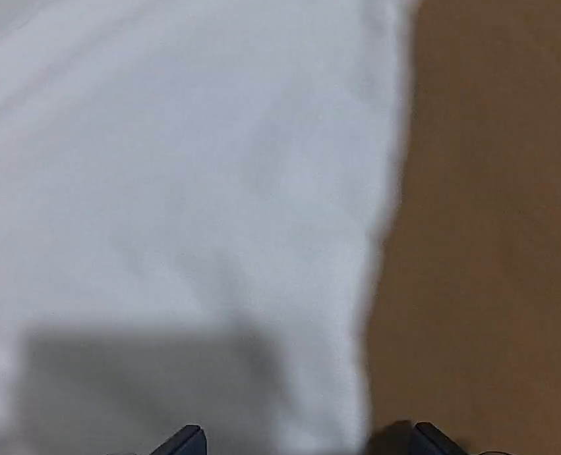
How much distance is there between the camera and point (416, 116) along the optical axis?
180mm

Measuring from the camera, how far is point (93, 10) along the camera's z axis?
0.853ft

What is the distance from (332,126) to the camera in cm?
18.5

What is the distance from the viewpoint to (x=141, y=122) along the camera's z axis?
20.3 cm

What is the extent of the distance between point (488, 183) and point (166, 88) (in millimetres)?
138

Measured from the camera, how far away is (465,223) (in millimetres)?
155

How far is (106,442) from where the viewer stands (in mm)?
147

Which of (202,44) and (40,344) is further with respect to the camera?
(202,44)

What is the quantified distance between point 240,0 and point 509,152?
0.497ft

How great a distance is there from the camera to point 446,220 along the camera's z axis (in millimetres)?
157

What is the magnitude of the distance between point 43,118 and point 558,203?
0.742 feet

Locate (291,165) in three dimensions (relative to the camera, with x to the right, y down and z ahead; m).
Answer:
(0.004, -0.023, 0.180)

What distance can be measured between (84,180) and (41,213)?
23 mm

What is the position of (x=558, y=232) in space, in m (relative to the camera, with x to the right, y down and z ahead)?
(0.091, -0.002, 0.146)

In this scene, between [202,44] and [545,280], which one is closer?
[545,280]

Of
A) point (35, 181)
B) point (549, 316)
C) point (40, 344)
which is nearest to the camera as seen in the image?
point (549, 316)

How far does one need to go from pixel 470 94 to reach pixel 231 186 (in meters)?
0.099

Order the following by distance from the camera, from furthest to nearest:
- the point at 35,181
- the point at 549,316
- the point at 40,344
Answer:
1. the point at 35,181
2. the point at 40,344
3. the point at 549,316

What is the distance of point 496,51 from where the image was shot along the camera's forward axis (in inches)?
7.48

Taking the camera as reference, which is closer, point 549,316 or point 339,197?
point 549,316

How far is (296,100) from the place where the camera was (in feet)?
0.636

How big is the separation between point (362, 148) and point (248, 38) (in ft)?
0.275

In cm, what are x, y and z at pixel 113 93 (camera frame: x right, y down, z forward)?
(-7.7, -6.5, 21.7)
